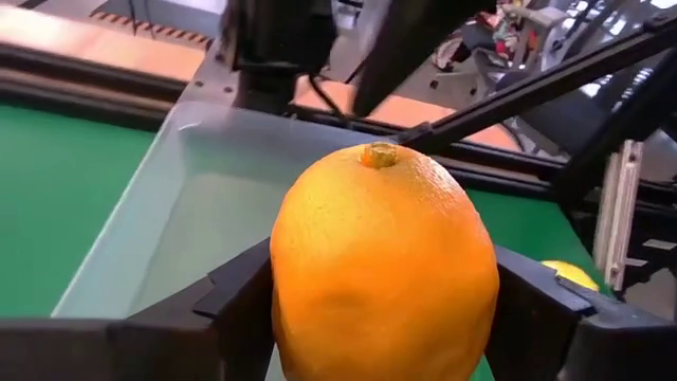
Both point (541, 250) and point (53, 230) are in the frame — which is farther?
point (541, 250)

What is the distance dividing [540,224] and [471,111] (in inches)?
5.94

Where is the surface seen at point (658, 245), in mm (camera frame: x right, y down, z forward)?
(439, 70, 469)

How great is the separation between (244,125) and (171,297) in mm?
245

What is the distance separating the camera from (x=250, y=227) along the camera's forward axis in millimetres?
276

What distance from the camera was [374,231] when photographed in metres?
0.07

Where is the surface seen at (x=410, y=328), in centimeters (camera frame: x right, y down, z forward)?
(1.3, 2.6, 6.6)

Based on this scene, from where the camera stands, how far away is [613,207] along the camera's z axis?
0.35 meters

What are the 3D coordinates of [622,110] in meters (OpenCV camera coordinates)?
(0.285, -0.085, 0.344)

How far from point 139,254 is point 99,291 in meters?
0.04

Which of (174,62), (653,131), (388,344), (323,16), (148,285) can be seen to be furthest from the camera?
(174,62)

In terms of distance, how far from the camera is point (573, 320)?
0.06 metres

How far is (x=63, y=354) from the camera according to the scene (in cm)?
3.5

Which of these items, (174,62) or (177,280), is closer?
(177,280)

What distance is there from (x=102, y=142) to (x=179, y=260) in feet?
0.49

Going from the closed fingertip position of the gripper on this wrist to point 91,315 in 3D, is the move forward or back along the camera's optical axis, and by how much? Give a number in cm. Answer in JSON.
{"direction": "forward", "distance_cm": 5.3}

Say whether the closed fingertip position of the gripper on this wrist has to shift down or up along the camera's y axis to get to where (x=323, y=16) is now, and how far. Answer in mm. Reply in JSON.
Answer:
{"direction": "up", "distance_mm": 155}

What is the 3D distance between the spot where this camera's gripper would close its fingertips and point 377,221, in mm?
44

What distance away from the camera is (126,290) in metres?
0.20

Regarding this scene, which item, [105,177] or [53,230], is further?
[105,177]

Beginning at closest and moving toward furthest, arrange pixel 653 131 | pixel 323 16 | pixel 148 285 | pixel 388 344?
pixel 388 344
pixel 148 285
pixel 323 16
pixel 653 131

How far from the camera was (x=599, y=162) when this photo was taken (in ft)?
1.23

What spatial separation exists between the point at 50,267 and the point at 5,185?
8.7 centimetres

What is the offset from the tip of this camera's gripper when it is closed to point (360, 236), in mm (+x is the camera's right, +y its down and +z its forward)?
(-6, -11, -43)

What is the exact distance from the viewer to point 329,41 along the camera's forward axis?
0.913 ft

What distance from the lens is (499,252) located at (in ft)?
0.29

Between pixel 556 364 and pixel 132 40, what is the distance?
524 mm
